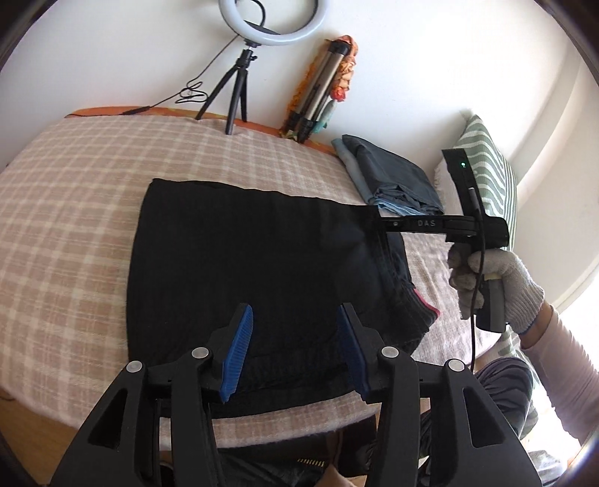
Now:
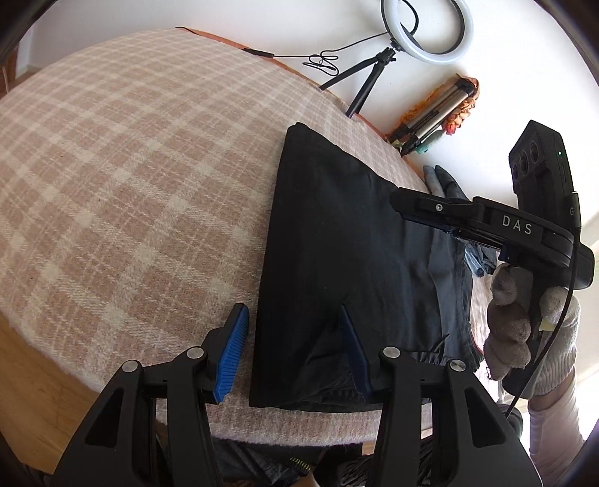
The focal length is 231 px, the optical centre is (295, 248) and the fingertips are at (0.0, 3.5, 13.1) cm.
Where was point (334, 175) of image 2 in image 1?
[181, 218]
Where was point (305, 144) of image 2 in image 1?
[157, 198]
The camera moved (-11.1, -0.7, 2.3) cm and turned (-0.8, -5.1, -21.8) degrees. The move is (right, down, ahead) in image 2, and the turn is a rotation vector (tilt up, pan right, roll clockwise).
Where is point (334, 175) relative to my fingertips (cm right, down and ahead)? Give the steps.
Same point in image 1: (181, 218)
Lens distortion: too large to triangulate
Estimated depth ≈ 19.7 cm
Right of the camera ≈ 3.5 cm
Down from the camera ≈ -6.4 cm
From the fingertips = (right, down, depth) - fingertips = (3.5, -6.4, 19.7) - (0.0, 3.5, 13.1) = (3.5, -9.9, 6.6) cm
Between the fingers? no
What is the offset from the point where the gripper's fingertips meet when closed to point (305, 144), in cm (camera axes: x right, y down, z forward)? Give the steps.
Same point in image 1: (157, 198)
Lens distortion: too large to triangulate
Estimated depth ≈ 20.0 cm
Right of the camera ≈ 1.0 cm
Down from the camera ≈ -9.7 cm
From the fingertips = (right, down, depth) - fingertips = (1.0, -9.7, 20.0) - (0.0, 3.5, 13.1) = (1.0, -13.2, 6.9) cm
Between the fingers? no
